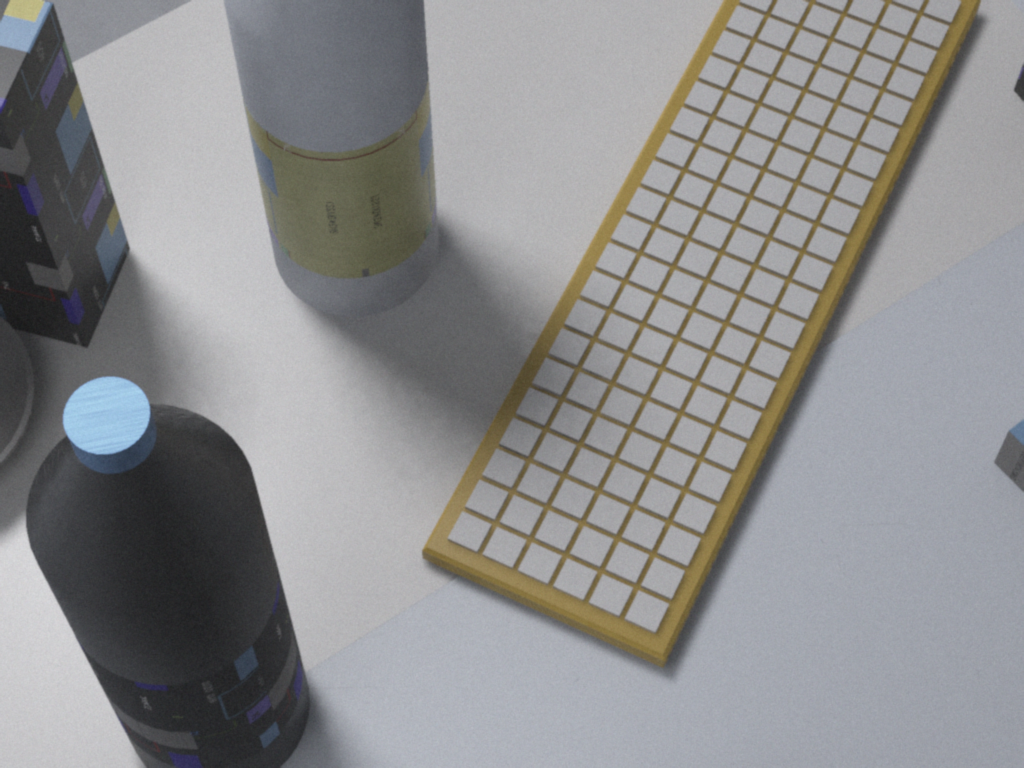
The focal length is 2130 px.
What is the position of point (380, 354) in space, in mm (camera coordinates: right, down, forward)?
(-68, -15, 1102)

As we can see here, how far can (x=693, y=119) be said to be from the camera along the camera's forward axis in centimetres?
114.8

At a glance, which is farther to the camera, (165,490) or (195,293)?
(195,293)

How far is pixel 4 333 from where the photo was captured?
107.3 cm

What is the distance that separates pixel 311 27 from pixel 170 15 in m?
0.326

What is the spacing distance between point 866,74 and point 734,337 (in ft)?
0.597

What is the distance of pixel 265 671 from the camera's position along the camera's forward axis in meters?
0.899

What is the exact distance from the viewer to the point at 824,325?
1.095 m

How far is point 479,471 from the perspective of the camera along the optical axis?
3.464 ft

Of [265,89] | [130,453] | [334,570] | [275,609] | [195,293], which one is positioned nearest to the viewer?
[130,453]

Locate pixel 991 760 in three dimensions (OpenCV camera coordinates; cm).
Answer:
(22.6, 17.8, 100.2)

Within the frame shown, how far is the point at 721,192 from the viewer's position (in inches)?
44.37

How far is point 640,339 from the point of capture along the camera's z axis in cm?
108.6

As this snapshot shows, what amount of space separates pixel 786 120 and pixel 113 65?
1.228 ft

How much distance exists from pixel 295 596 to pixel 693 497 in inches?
7.92

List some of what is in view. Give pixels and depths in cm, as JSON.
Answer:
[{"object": "bottle", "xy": [170, 581], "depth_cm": 78.2}]

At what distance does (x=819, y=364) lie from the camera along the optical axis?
1.099 m

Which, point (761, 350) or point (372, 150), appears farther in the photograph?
point (761, 350)
